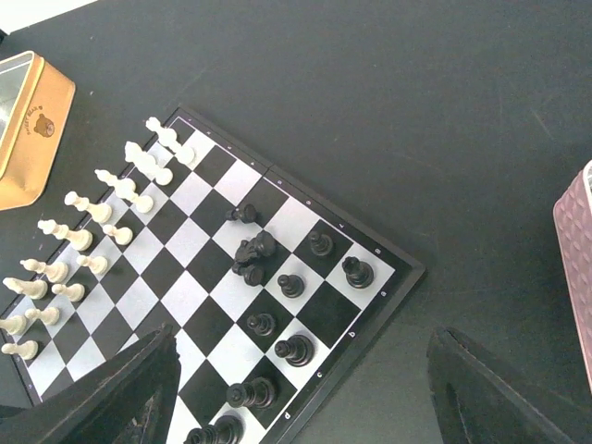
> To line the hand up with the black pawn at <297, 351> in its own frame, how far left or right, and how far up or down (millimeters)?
Left 1 mm / down 95 mm
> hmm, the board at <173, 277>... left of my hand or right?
Left
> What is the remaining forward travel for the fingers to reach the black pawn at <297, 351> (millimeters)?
~93 mm
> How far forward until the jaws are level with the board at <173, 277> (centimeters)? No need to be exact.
~16 cm
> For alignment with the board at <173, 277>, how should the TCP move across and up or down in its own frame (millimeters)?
Left 100 mm / down 92 mm
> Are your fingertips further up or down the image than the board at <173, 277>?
Down
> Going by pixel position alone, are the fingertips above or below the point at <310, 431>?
Above
